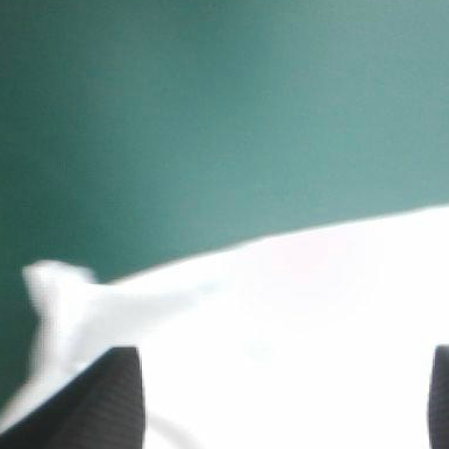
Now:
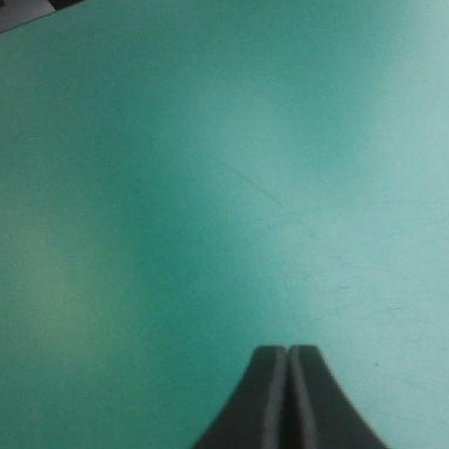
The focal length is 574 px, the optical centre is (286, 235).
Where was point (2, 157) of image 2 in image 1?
out of view
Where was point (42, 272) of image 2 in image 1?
out of view
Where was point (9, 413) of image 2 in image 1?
out of view
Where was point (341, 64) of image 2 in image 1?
out of view
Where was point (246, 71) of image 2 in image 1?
out of view
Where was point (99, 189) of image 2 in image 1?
out of view
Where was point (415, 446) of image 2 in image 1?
out of view
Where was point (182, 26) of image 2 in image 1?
out of view
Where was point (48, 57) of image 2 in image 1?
out of view
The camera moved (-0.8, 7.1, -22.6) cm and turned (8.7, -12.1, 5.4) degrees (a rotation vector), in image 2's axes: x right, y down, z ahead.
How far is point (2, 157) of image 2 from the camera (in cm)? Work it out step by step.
Match in image 1: out of view, so can't triangulate
Depth ≈ 53.9 cm
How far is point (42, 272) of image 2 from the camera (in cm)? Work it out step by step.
Match in image 1: out of view, so can't triangulate
Depth ≈ 48.7 cm
